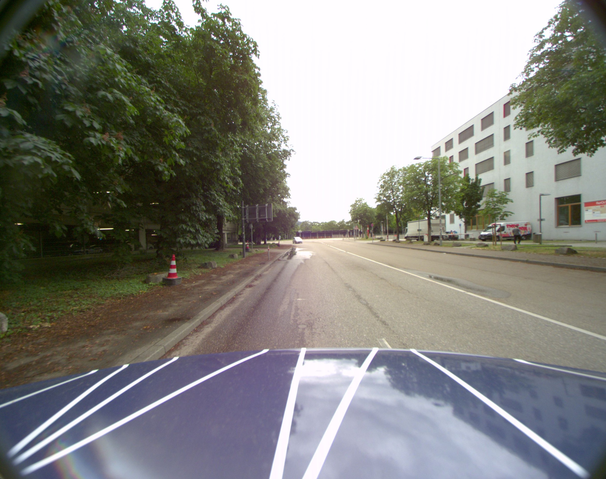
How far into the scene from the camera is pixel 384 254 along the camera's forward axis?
55.8 feet

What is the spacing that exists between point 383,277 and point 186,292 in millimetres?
6965

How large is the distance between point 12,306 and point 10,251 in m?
1.17

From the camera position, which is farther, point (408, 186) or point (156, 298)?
point (408, 186)

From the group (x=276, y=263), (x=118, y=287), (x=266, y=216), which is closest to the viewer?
(x=118, y=287)

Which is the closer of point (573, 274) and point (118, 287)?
point (118, 287)

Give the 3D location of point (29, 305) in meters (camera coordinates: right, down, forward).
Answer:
(-5.97, 1.37, 4.63)

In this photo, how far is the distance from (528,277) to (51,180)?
12056 millimetres

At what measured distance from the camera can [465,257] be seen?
1309cm

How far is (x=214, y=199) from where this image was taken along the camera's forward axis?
9.63 meters

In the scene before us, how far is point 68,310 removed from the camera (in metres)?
4.43

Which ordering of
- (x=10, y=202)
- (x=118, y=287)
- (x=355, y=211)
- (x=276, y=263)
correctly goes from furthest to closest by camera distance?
(x=355, y=211) > (x=276, y=263) > (x=118, y=287) > (x=10, y=202)

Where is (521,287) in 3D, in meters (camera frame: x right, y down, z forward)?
(6.24, 1.32, 6.12)

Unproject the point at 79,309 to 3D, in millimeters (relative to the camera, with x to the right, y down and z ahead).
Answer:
(-4948, 1483, 4681)

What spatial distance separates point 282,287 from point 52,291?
6.17 metres

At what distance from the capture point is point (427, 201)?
22885 mm

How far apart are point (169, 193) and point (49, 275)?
490cm

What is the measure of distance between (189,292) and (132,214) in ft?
13.7

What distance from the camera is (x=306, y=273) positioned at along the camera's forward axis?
9.76 meters

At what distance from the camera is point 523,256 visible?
11349mm

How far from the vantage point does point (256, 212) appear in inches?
618

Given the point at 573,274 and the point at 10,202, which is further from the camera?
the point at 573,274

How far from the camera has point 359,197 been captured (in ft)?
181
